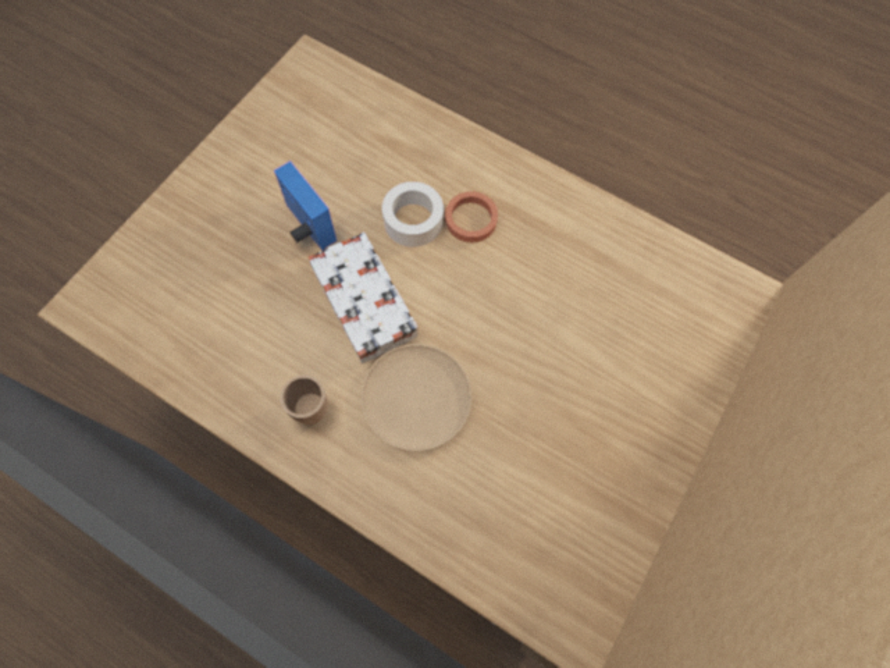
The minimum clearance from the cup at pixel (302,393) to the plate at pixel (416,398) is 2 inches.
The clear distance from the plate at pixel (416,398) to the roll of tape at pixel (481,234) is 9 inches.
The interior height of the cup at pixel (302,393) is 3 inches.
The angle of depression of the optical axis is 68 degrees.
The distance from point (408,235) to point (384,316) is 7 inches.
